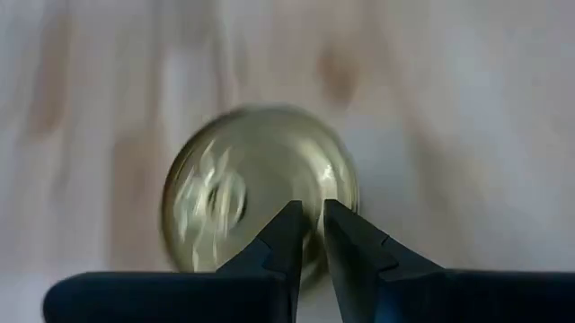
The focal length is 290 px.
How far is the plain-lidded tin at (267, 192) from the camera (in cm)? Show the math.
Real span ≈ 8.4 cm
Endpoints: (166, 181), (356, 202)
Span in pixels = √((356 − 166)² + (202 − 181)²) = 191 px
Distance from the camera = focal length × real span ÷ span in pixels = 290 × 8.4 ÷ 191 = 12.8 cm
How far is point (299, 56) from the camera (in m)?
0.165
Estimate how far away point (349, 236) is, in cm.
7.5
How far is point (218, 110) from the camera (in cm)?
16.9
